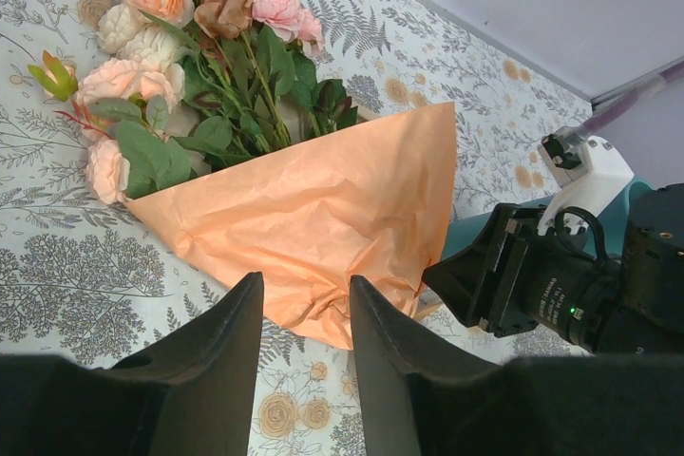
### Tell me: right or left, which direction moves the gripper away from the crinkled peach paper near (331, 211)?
left

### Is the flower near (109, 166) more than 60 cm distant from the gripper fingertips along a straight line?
nope

